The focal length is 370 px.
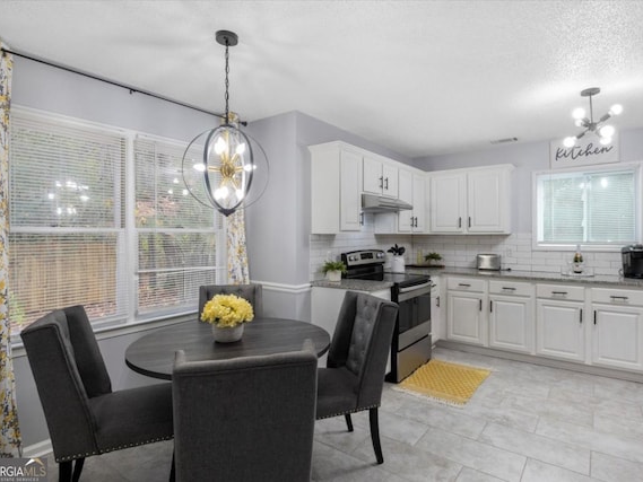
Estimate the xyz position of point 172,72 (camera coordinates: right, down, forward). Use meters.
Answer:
(-1.06, -1.20, 2.68)

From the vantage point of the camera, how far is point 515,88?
9.28 ft

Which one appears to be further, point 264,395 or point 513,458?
point 513,458

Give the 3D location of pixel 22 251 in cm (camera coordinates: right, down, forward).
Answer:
(-190, 7, 244)

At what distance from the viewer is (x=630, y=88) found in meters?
2.76

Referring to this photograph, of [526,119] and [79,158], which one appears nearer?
[79,158]

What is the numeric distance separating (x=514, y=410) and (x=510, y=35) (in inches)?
105

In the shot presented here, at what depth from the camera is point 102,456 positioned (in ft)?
7.95

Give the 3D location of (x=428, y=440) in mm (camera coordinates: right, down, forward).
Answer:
(732, 1357, 2473)

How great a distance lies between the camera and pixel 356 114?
351 centimetres

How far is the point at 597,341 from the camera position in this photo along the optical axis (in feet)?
11.5

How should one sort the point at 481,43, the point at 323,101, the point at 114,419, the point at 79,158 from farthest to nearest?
the point at 323,101 → the point at 79,158 → the point at 481,43 → the point at 114,419

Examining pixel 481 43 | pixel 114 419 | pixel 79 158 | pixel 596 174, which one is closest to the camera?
pixel 114 419

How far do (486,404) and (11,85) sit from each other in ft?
13.3

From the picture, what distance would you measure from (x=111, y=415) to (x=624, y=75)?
383cm

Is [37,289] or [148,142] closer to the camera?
[37,289]

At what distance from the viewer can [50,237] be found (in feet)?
8.38

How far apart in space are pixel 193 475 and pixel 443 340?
373 centimetres

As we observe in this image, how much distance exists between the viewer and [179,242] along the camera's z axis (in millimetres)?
3271

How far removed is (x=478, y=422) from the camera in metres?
2.68

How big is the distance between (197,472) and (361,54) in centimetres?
236

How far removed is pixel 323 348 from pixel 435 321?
2.60m

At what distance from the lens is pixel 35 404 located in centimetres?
246
